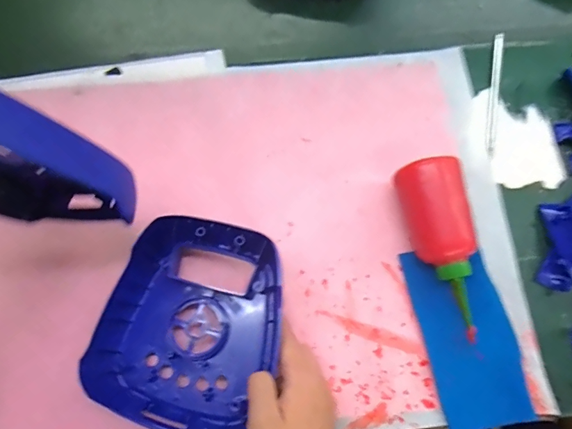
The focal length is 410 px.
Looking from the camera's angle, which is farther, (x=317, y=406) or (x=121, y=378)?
(x=121, y=378)

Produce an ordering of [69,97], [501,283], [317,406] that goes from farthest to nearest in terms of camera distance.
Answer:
[69,97]
[501,283]
[317,406]

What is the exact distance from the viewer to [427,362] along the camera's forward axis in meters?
0.391

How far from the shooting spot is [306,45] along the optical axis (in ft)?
1.684

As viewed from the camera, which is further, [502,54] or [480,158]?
[502,54]

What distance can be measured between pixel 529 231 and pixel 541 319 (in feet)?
0.297

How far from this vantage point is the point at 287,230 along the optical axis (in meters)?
0.425

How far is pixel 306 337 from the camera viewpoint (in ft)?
1.297

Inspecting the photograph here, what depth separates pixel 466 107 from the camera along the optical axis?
476 millimetres

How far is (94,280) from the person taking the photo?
16.26 inches

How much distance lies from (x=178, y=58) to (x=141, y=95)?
2.47 inches

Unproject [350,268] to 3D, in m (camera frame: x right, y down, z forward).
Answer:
(0.066, 0.055, 0.417)

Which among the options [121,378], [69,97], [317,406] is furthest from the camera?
[69,97]

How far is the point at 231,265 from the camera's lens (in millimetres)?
396

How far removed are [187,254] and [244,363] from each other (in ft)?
0.374

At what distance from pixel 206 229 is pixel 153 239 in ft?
0.162

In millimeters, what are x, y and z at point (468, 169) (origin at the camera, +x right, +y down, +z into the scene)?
(194, -48, 442)

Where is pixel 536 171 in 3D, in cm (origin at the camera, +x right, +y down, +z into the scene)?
(27.6, -4.7, 45.9)

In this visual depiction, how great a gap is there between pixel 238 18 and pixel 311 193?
9.78 inches

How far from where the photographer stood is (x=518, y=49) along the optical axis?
0.506 m

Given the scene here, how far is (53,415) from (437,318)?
385 mm

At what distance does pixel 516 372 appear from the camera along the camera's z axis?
1.264 feet
